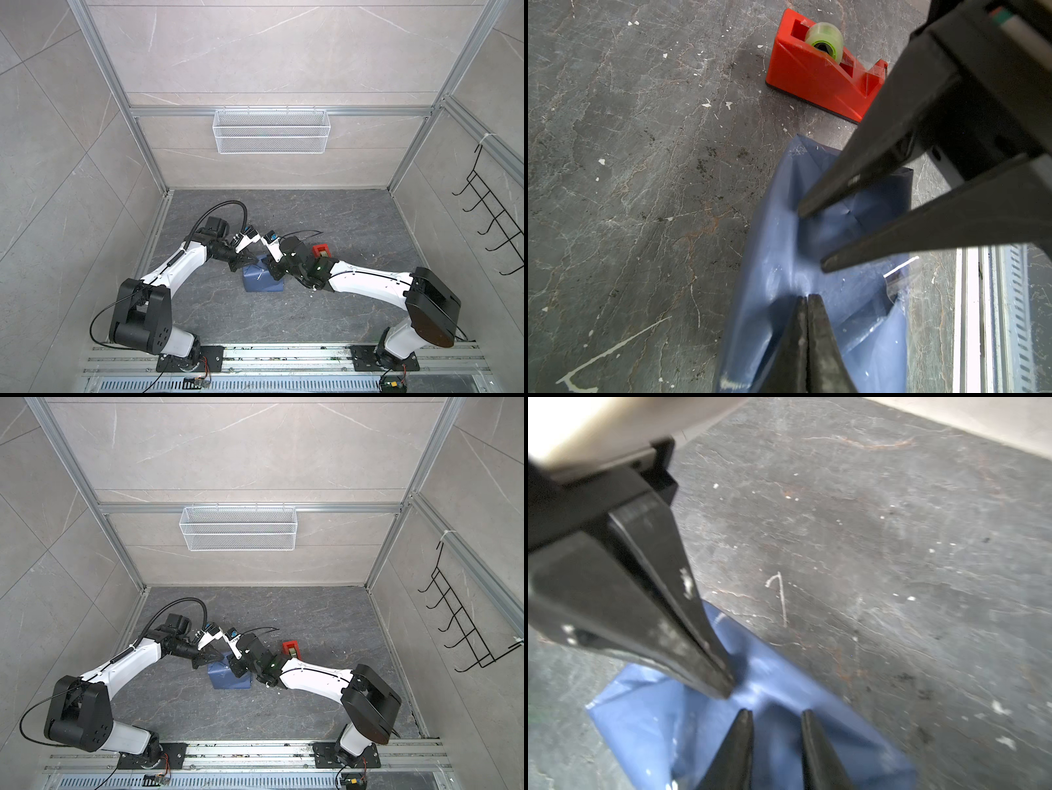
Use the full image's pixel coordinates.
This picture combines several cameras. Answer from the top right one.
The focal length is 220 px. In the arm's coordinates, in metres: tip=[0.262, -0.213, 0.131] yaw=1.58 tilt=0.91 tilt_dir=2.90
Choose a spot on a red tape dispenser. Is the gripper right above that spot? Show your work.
Red tape dispenser: at (820, 74)
Going straight down, the gripper lands at: (767, 299)
Error right in the picture ≈ 0.042 m
Error up in the picture ≈ 0.233 m
Picture right, in the arm's axes = (cos(yaw), sin(yaw)) = (cos(1.58), sin(1.58)) = (-0.009, 1.000)
Picture up, in the arm's axes = (-sin(yaw), cos(yaw)) = (-1.000, -0.009)
Move = error right * picture right + error up * picture up = 0.042 * (-0.009, 1.000) + 0.233 * (-1.000, -0.009) = (-0.233, 0.040) m
Goal = tip + move = (0.262, -0.213) + (-0.233, 0.040) = (0.029, -0.173) m
Distance to move = sqrt((-0.233)^2 + 0.040^2) = 0.236 m
Lined up (within 0.02 m)? 0.236 >= 0.02, so no
